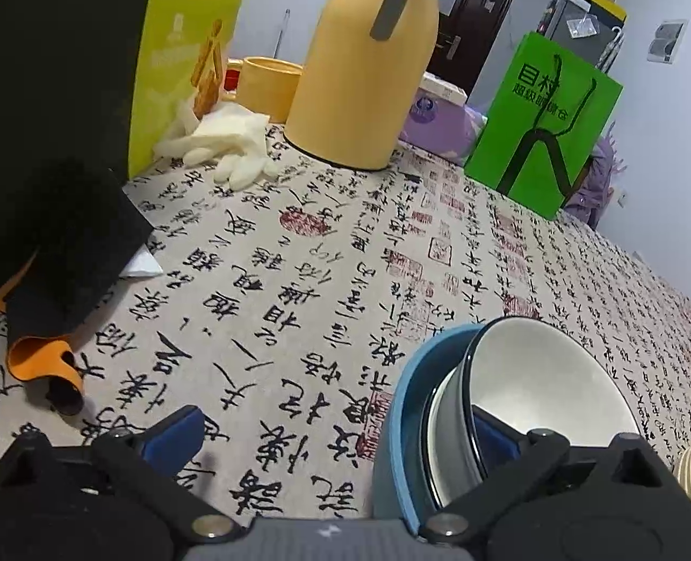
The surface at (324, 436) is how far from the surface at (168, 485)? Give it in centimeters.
Roughly 13.6 cm in a straight line.
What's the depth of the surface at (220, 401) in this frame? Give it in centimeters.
I'd estimate 19.1 cm.
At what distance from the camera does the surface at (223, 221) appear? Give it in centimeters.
Roughly 30.7 cm.
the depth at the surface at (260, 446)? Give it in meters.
0.179 m or so.
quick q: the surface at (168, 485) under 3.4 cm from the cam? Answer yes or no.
no
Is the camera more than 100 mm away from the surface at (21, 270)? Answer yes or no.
yes
